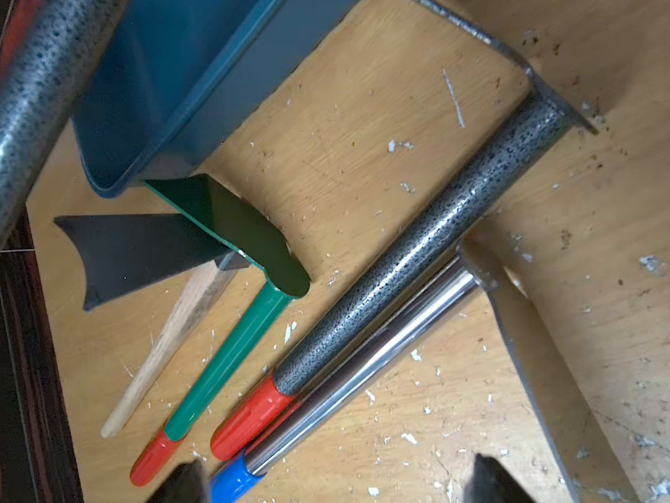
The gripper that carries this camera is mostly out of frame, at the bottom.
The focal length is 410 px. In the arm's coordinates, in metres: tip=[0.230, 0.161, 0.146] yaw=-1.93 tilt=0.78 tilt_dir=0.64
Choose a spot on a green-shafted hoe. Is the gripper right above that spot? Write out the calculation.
Green-shafted hoe: pixel (234, 357)
Where the gripper would land: (512, 343)
Gap right in the image ≈ -0.203 m
Gap up in the image ≈ -0.046 m
Image right, in the arm's axes = (cos(yaw), sin(yaw)) = (cos(-1.93), sin(-1.93)) = (-0.352, -0.936)
Image up, in the arm's axes = (-sin(yaw), cos(yaw)) = (0.936, -0.352)
Move = gap right * image right + gap up * image up = -0.203 * (-0.352, -0.936) + (-0.046) * (0.936, -0.352) = (0.028, 0.206) m
Goal = tip + move = (0.230, 0.161) + (0.028, 0.206) = (0.258, 0.367) m
Distance to move = sqrt(0.028^2 + 0.206^2) = 0.208 m
Lined up (within 0.02 m)? 0.208 >= 0.02, so no
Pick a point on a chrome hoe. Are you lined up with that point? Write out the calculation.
Chrome hoe: pixel (367, 367)
Where the gripper would land: (512, 343)
Gap right in the image ≈ -0.071 m
Gap up in the image ≈ -0.022 m
Image right, in the arm's axes = (cos(yaw), sin(yaw)) = (cos(-1.93), sin(-1.93)) = (-0.352, -0.936)
Image up, in the arm's axes = (-sin(yaw), cos(yaw)) = (0.936, -0.352)
Move = gap right * image right + gap up * image up = -0.071 * (-0.352, -0.936) + (-0.022) * (0.936, -0.352) = (0.004, 0.074) m
Goal = tip + move = (0.230, 0.161) + (0.004, 0.074) = (0.234, 0.235) m
Distance to move = sqrt(0.004^2 + 0.074^2) = 0.074 m
Lined up (within 0.02 m)? 0.074 >= 0.02, so no
